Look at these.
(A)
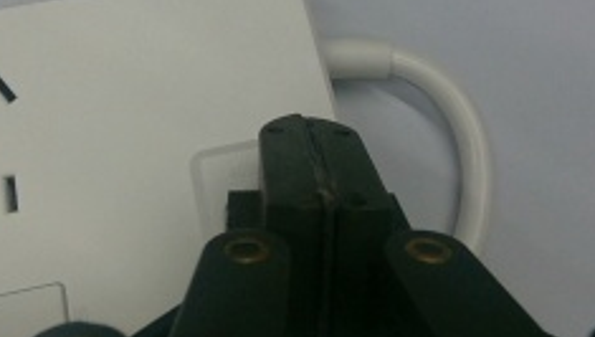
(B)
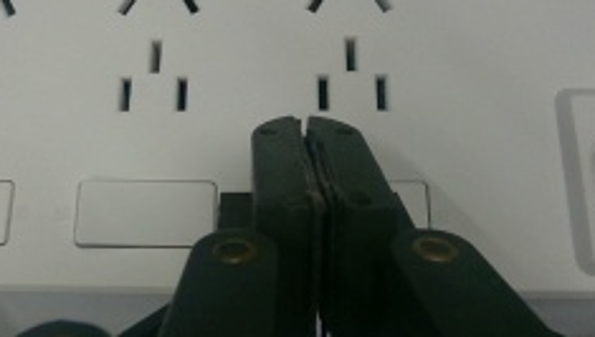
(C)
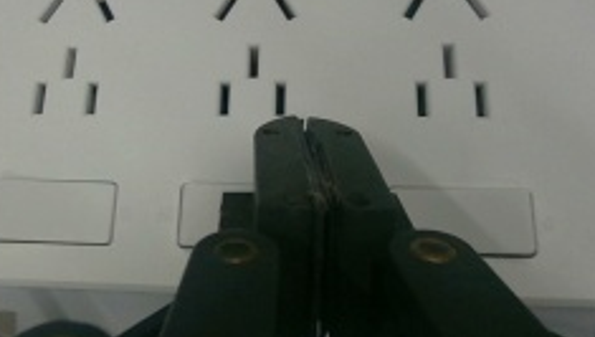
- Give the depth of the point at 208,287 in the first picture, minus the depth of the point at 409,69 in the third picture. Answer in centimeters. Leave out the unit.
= -6.0
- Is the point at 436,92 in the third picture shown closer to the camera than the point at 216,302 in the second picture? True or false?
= False.
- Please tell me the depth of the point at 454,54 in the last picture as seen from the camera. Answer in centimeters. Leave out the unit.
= 12.6
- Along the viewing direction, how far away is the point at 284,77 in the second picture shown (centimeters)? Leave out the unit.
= 12.1
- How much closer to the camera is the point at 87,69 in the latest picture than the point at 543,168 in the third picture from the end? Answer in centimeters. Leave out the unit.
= 2.4
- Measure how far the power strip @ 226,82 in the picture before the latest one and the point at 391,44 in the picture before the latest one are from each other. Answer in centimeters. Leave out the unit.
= 3.8
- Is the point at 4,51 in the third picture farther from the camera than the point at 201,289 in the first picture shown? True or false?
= True.
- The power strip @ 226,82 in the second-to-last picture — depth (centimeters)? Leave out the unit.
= 12.1
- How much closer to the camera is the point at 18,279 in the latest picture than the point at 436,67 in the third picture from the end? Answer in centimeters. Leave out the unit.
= 2.7
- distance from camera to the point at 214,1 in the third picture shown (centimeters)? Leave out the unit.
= 12.9
